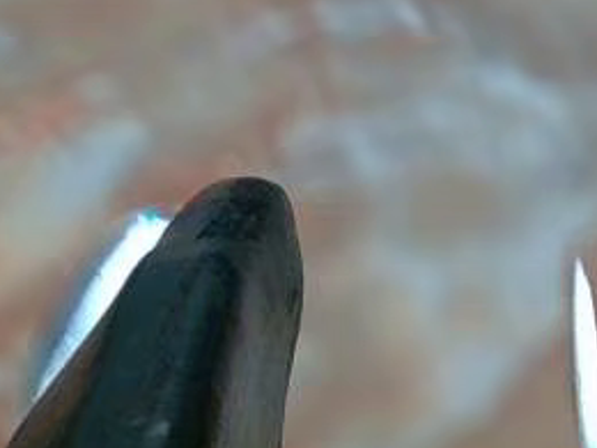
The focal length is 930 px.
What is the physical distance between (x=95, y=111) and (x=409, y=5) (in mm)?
109

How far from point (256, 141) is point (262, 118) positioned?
1.2 cm

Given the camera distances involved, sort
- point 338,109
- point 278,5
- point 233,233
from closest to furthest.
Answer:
point 233,233, point 338,109, point 278,5

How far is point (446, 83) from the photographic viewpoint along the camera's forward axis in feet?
0.90

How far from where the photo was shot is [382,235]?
0.23 meters

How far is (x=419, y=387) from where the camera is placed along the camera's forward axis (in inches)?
7.41

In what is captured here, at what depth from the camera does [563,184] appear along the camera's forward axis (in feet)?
0.75

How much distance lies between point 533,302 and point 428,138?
0.224ft

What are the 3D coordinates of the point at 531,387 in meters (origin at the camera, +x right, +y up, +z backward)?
(0.046, -0.032, -0.183)

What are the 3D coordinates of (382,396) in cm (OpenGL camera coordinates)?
(1.7, -3.4, -18.8)

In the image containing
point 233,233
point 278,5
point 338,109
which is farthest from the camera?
point 278,5

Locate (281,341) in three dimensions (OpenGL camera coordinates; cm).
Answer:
(-0.1, -1.1, -9.2)

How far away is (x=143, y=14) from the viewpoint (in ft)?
1.12

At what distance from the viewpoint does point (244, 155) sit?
0.26 meters

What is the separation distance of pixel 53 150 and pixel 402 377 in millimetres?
138

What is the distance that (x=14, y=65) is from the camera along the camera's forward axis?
0.33 meters

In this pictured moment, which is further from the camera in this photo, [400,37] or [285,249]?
[400,37]

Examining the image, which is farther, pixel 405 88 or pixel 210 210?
pixel 405 88

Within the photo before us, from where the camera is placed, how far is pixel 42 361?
8.41 inches

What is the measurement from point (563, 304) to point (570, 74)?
0.307 feet

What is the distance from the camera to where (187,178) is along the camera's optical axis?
25.7cm

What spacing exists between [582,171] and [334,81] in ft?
0.28

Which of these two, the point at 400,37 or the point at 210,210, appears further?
the point at 400,37
